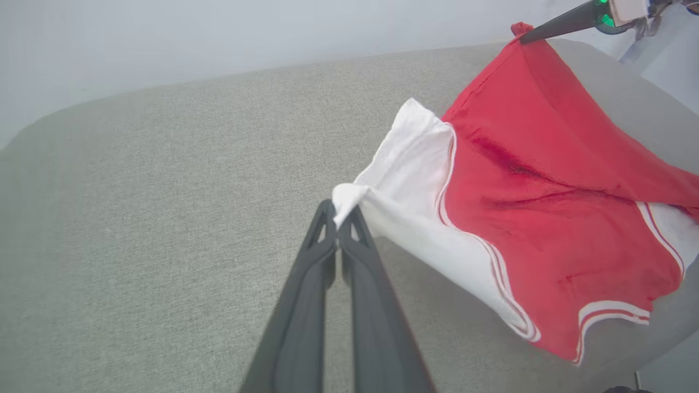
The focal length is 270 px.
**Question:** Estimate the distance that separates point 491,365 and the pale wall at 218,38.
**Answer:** Straight line: 25.4 inches.

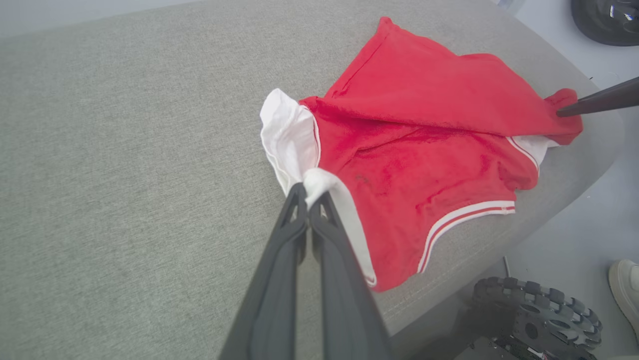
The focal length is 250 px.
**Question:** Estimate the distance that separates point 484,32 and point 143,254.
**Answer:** Straight line: 23.2 inches.

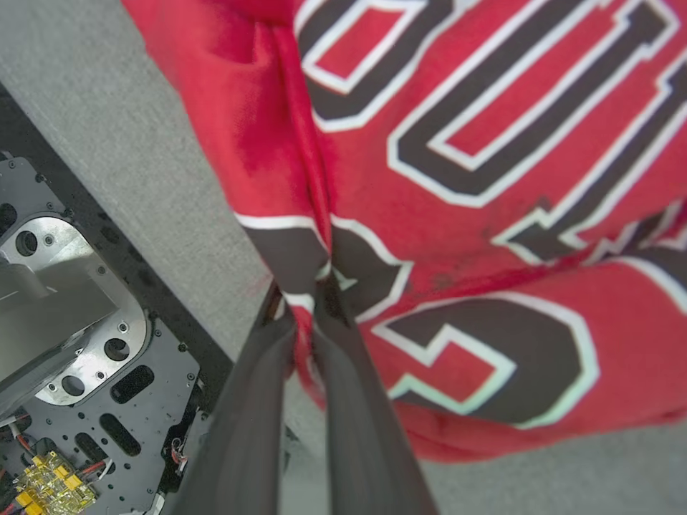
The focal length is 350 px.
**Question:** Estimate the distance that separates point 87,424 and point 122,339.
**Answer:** Straight line: 5.0 inches.

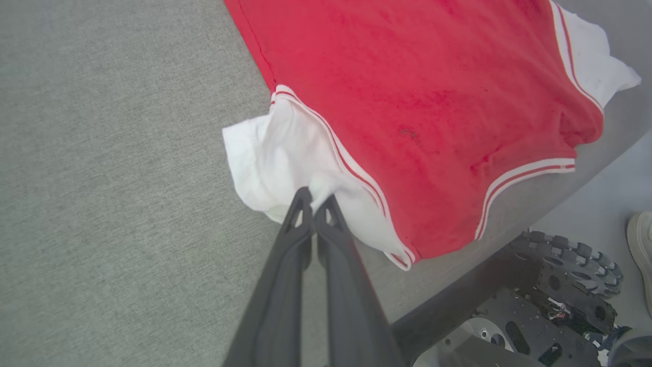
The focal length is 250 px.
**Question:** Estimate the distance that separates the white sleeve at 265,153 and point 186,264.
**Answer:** Straight line: 3.6 inches.

